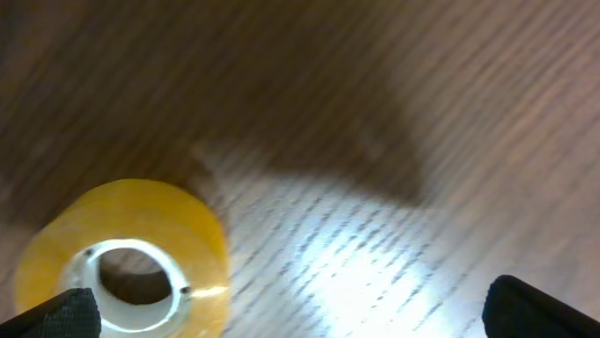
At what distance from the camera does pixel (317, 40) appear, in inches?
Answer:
It's roughly 4in from the lens.
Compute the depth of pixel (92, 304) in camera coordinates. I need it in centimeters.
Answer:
8cm.
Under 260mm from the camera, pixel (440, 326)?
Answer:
Yes.
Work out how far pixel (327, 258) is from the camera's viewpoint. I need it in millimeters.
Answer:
I'd say 121mm.
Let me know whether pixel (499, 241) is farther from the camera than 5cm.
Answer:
Yes.
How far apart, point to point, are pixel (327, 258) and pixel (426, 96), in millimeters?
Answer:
I get 57mm.
